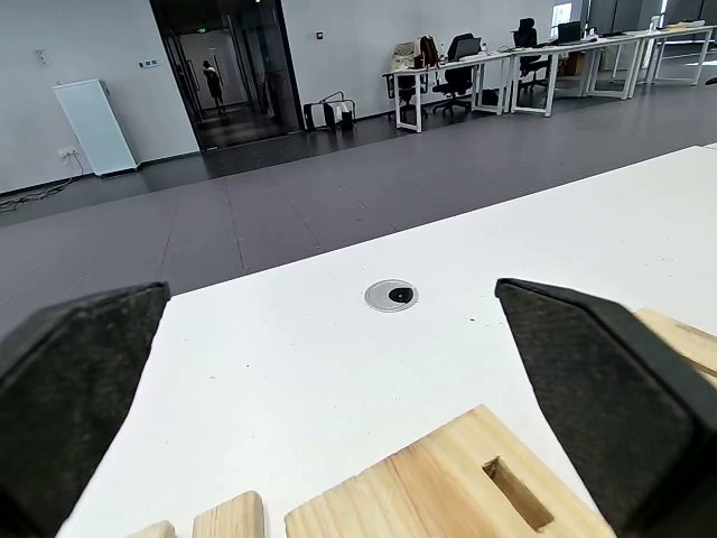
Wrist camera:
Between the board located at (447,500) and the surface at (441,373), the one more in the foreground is the board located at (447,500).
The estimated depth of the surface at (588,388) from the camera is 6 cm.
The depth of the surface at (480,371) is 29 cm.
